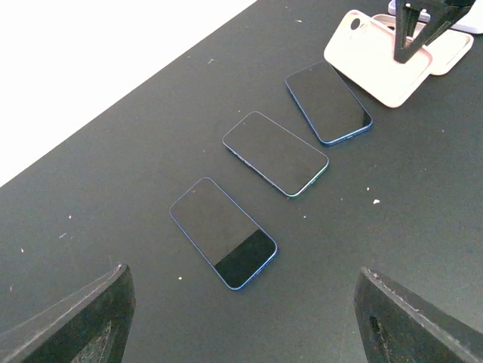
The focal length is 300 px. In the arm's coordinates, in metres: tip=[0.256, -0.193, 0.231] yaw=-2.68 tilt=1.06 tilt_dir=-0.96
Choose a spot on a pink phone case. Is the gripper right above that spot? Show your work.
Pink phone case: pixel (375, 67)
Where the gripper would land: (308, 350)
Gap right in the picture ≈ 0.131 m
Gap up in the picture ≈ 0.329 m
Picture right, in the arm's axes = (cos(yaw), sin(yaw)) = (cos(-2.68), sin(-2.68)) = (-0.895, -0.445)
Picture up, in the arm's axes = (-sin(yaw), cos(yaw)) = (0.445, -0.895)
Move = gap right × picture right + gap up × picture up = 0.131 × (-0.895, -0.445) + 0.329 × (0.445, -0.895) = (0.029, -0.353) m
Goal = tip + move = (0.256, -0.193) + (0.029, -0.353) = (0.285, -0.546) m
Distance to move = √(0.029² + (-0.353)²) = 0.354 m
Lined up (within 0.02 m)? 0.354 ≥ 0.02, so no
